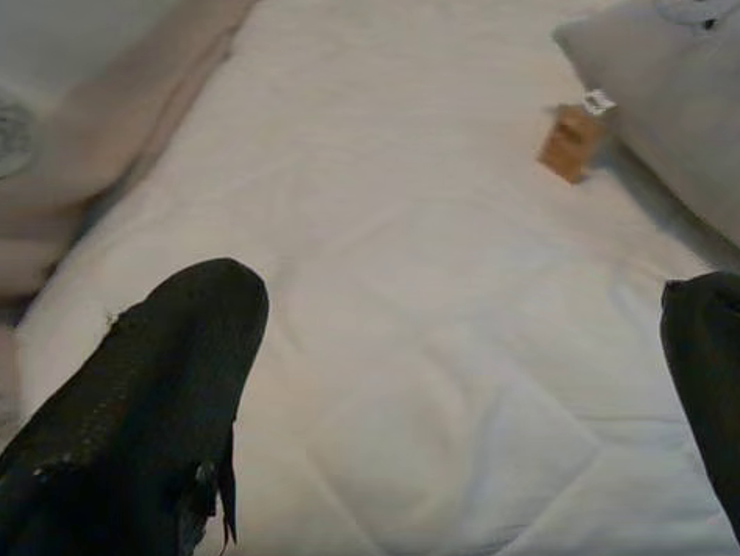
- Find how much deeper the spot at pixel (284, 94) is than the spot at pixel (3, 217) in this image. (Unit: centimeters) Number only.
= 23.2
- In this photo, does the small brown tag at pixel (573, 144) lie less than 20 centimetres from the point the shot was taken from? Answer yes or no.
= no
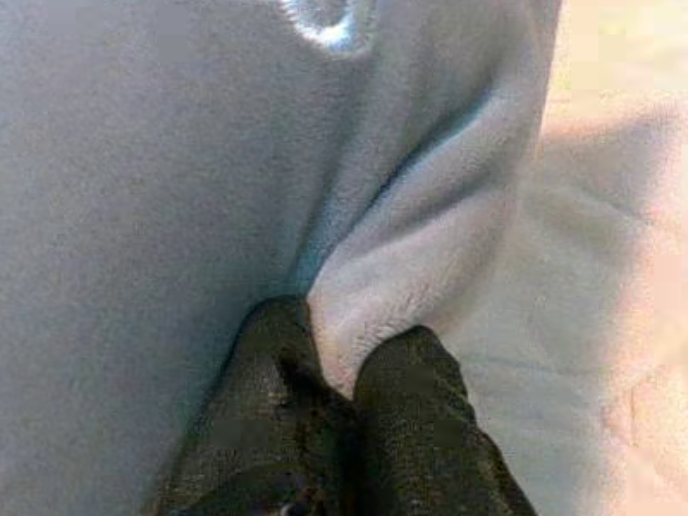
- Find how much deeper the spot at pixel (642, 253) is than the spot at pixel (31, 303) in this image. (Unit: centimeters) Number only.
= 21.6
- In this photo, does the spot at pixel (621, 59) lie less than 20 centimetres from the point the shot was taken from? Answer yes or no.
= no
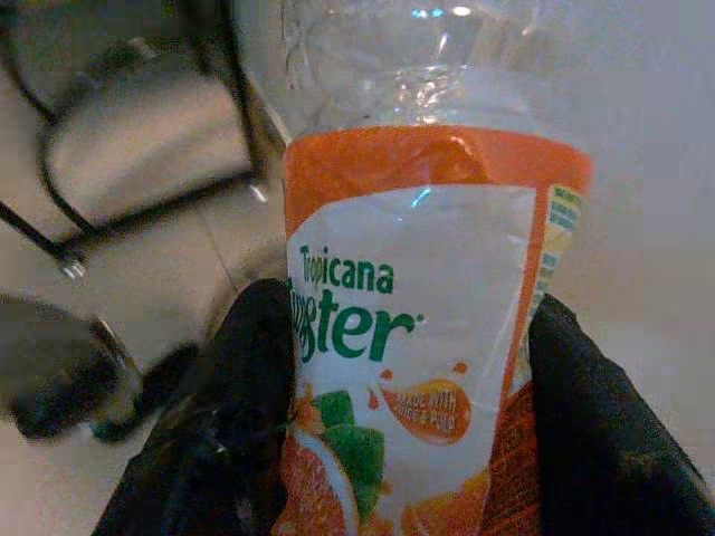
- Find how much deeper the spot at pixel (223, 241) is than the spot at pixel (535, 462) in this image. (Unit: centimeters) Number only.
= 68.6
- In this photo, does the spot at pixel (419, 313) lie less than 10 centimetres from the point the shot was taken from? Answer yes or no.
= yes
